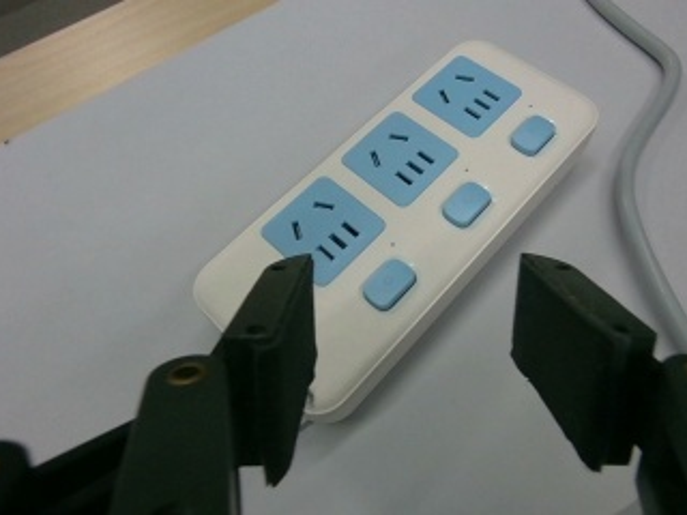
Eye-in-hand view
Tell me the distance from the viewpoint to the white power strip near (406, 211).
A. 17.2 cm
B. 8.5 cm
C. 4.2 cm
A
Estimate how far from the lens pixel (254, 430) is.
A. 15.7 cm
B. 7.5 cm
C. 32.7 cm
B
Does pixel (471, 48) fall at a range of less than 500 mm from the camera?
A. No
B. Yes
B
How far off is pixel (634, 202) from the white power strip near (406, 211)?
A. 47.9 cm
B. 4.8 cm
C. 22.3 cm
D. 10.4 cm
D
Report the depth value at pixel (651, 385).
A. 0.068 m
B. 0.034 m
A
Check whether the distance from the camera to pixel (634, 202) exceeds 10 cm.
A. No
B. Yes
B
